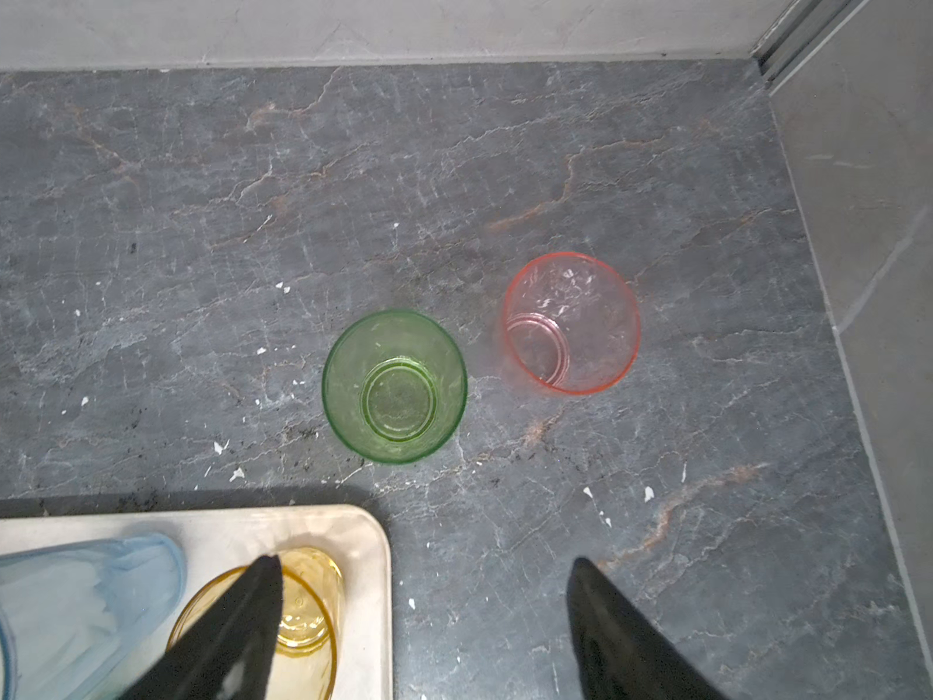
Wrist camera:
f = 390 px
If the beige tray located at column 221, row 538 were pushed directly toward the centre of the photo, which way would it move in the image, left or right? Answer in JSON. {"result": "right"}
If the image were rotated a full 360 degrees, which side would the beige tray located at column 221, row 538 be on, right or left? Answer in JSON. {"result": "left"}
